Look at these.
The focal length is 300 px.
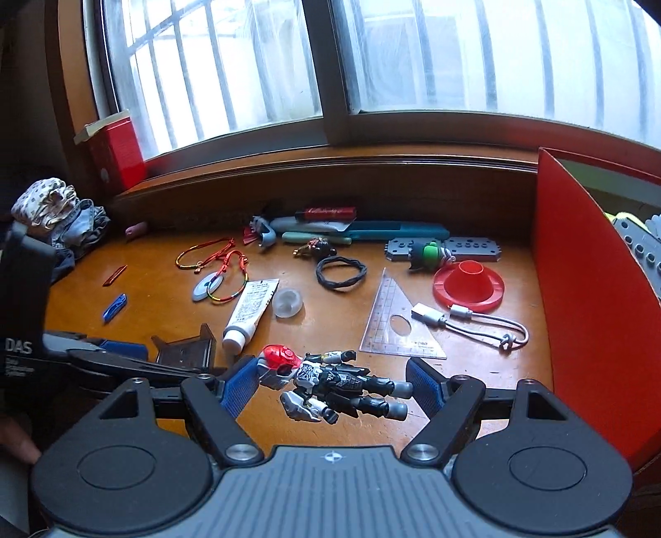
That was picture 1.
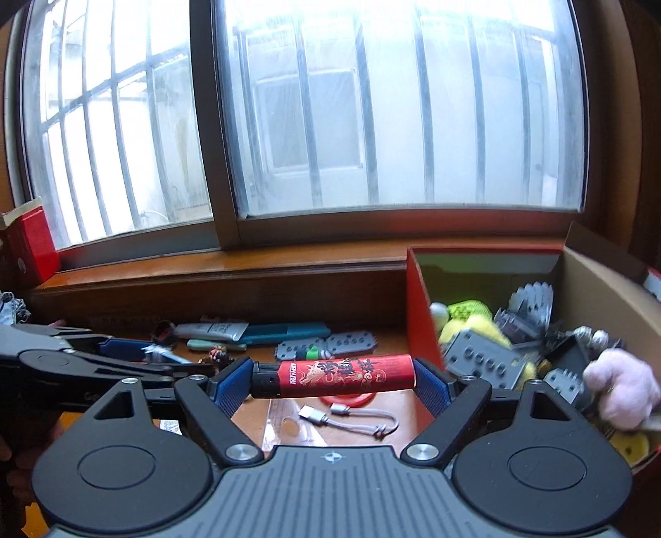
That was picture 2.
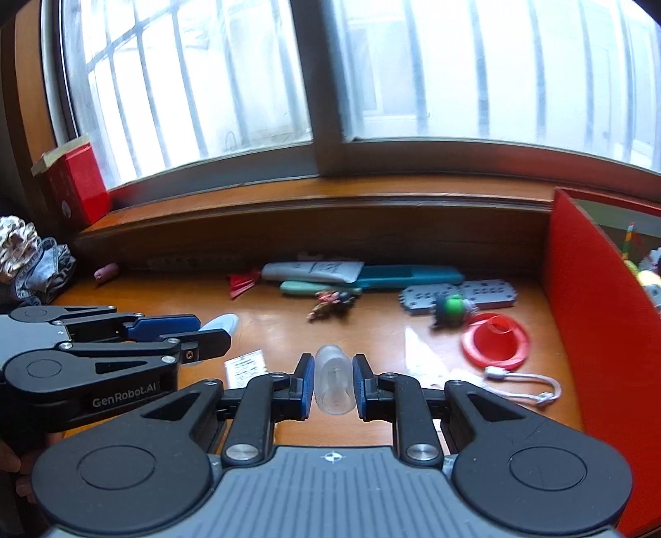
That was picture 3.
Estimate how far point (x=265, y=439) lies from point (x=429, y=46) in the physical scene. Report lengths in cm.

59.1 cm or so.

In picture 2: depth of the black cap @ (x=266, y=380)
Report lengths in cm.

Depth: 11.9 cm.

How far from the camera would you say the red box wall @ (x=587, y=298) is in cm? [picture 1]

14.1 cm, roughly.

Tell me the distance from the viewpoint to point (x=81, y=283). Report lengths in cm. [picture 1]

It's 46.3 cm away.

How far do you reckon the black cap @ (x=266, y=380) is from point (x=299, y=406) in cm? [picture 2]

22.3 cm or so.

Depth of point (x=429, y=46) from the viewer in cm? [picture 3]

It's 39.5 cm away.

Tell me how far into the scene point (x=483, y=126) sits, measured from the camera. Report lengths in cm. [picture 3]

It's about 46.1 cm away.

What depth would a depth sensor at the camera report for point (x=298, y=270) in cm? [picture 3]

Depth: 37.6 cm.

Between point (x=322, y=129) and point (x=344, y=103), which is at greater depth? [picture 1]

point (x=322, y=129)

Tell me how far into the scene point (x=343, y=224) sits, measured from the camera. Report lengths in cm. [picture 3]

Depth: 36.6 cm.

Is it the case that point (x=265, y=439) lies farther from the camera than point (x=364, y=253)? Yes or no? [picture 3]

no

